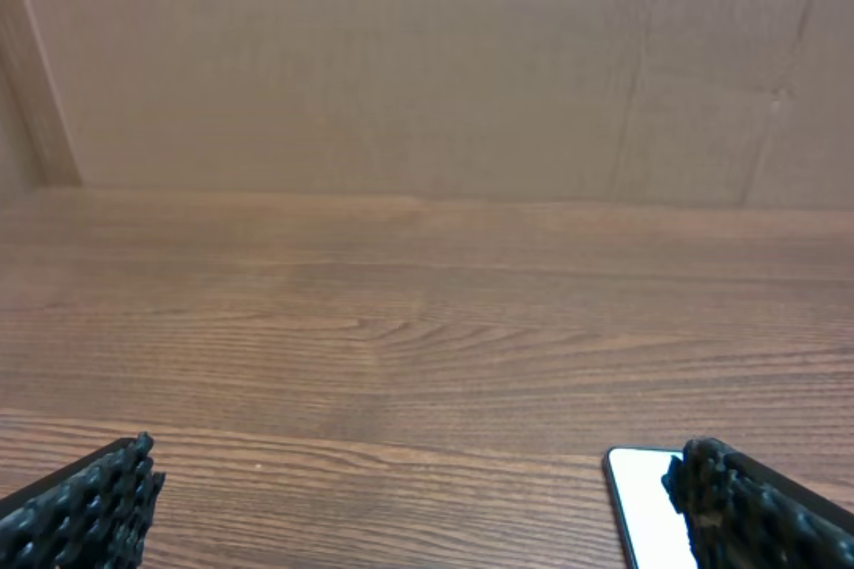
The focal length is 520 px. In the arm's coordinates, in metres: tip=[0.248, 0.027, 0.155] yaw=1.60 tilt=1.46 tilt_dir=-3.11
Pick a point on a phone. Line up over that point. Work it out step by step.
Phone: pixel (653, 527)
Where the gripper would land: below the picture
Error right in the picture: about 0.128 m
Error up in the picture: about 0.090 m
Picture right, in the arm's axes = (cos(yaw), sin(yaw)) = (cos(1.60), sin(1.60)) = (-0.029, 1.000)
Picture up, in the arm's axes = (-sin(yaw), cos(yaw)) = (-1.000, -0.029)
Move = error right * picture right + error up * picture up = 0.128 * (-0.029, 1.000) + 0.090 * (-1.000, -0.029) = (-0.094, 0.125) m
Target = tip + move = (0.248, 0.027) + (-0.094, 0.125) = (0.154, 0.152) m
Length of the move = sqrt((-0.094)^2 + 0.125^2) = 0.156 m
Lined up to begin with (within 0.02 m)? 0.156 >= 0.02, so no
